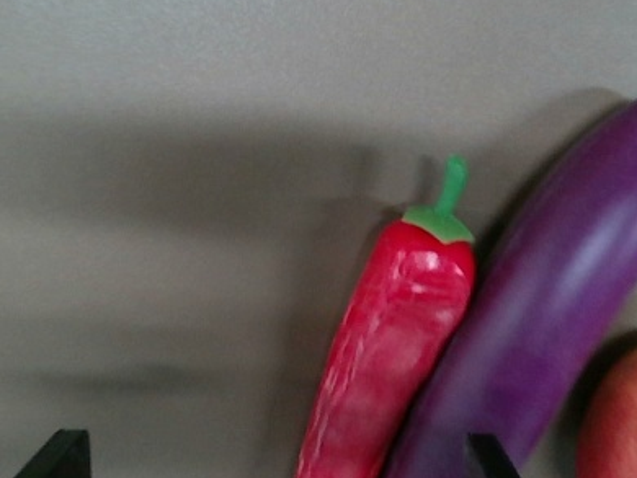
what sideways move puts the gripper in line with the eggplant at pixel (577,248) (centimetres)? It comes to 8.1 centimetres right.
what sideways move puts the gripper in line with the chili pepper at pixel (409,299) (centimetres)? It comes to 3.6 centimetres right.
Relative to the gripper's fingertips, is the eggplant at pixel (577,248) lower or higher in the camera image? The eggplant at pixel (577,248) is higher in the camera image.
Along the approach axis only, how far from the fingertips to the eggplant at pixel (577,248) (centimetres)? About 1.4 centimetres, forward only.
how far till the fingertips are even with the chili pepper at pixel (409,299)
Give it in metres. Around 0.020 metres forward.
